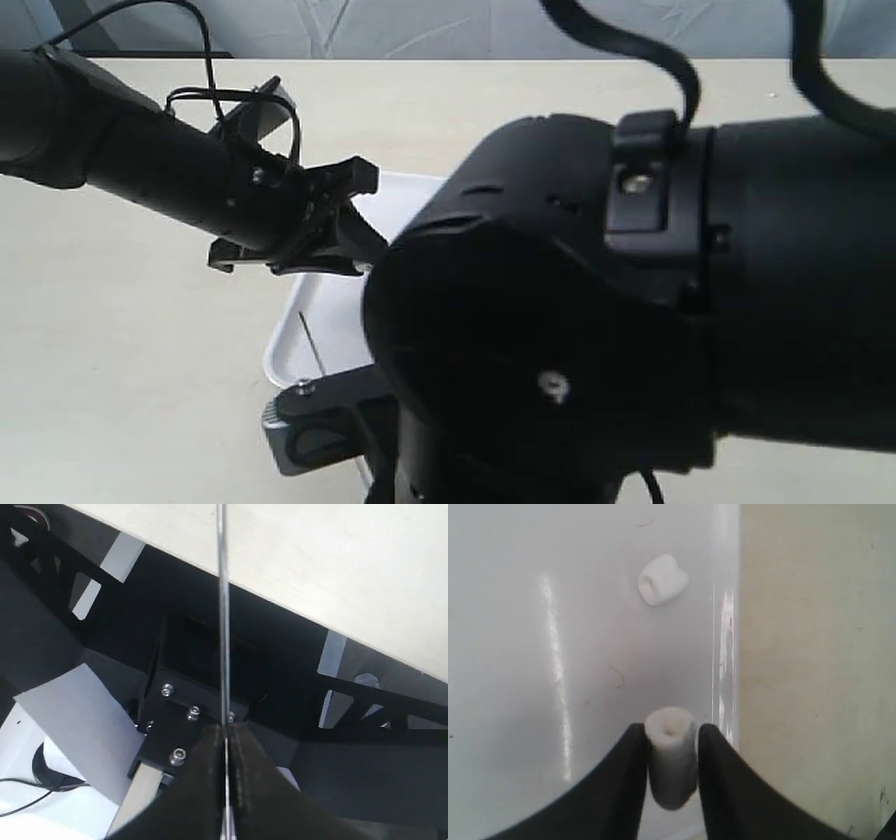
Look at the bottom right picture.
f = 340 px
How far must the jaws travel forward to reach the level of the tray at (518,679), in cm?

4.3

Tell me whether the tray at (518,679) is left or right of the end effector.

left

